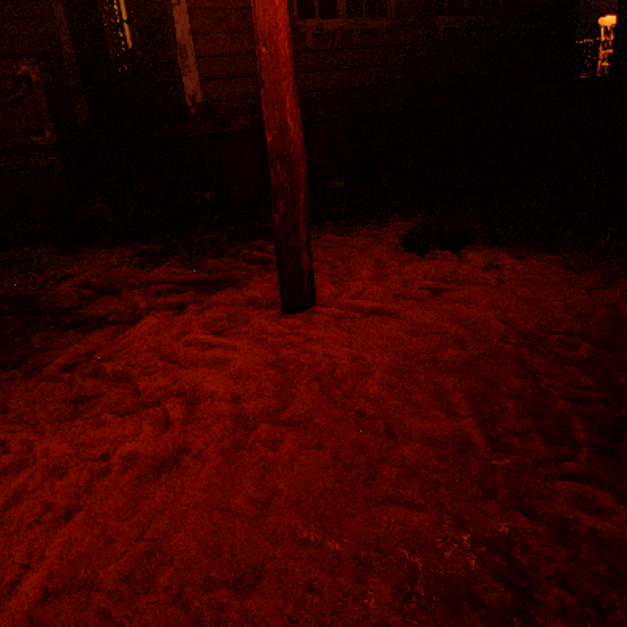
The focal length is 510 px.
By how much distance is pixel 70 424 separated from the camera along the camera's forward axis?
2026 mm

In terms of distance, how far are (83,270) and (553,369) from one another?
347cm

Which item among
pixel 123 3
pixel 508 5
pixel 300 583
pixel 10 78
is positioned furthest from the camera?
pixel 508 5

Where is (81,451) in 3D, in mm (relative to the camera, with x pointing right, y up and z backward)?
(-859, -506, -1856)

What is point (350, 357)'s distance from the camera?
2.35 m

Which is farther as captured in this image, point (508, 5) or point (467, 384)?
point (508, 5)

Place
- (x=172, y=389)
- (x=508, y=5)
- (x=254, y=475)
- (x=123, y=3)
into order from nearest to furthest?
(x=254, y=475) → (x=172, y=389) → (x=123, y=3) → (x=508, y=5)

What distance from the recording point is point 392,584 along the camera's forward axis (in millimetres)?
1281

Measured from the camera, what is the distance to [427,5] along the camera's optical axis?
245 inches

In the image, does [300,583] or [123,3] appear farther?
[123,3]

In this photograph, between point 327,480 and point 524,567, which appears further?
point 327,480

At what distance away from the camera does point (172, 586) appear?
4.29 ft

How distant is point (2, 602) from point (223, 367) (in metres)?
1.25

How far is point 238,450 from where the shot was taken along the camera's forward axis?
70.9 inches

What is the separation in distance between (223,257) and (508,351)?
2.45 metres

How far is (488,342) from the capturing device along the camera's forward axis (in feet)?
7.91

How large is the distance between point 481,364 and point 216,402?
3.73 ft

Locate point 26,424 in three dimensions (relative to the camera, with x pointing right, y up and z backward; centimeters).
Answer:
(-118, -45, -204)

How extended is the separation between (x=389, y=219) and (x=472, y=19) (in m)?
3.76

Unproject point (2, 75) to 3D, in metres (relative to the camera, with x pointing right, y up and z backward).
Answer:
(-3.08, 2.36, -4.76)

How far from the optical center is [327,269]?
11.6 ft

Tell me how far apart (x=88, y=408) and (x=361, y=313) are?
1.45 meters

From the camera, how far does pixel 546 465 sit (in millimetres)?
1633
